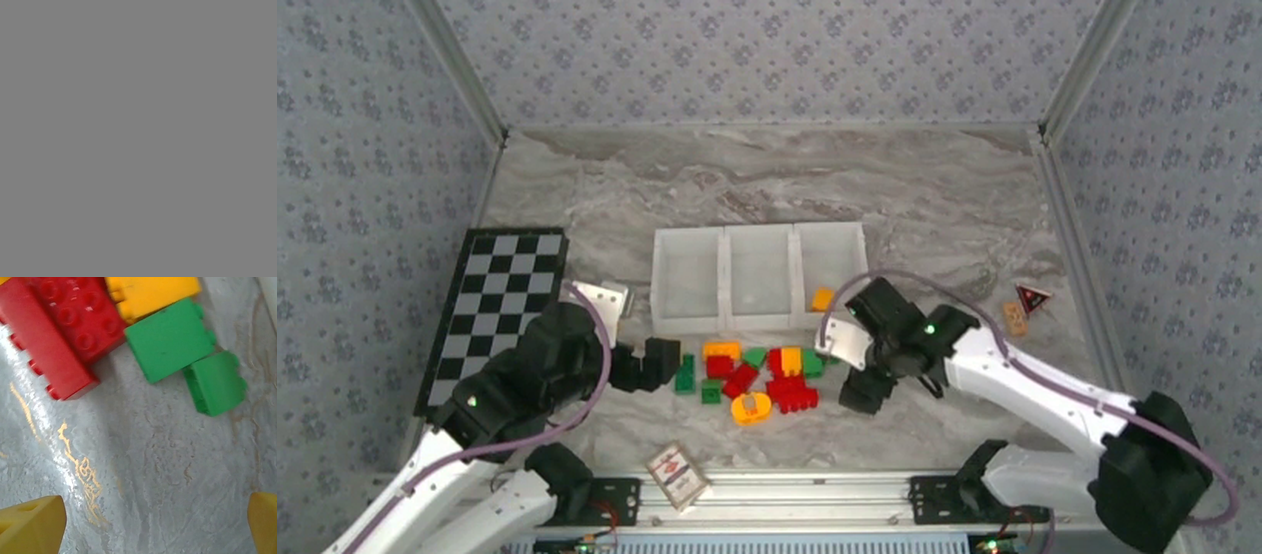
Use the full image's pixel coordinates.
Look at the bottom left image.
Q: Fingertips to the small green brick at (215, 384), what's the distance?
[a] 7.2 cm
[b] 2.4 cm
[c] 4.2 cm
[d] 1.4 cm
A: [a]
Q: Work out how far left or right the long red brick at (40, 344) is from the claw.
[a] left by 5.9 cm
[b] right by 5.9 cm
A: [a]
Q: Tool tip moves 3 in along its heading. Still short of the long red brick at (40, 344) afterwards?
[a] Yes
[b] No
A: [b]
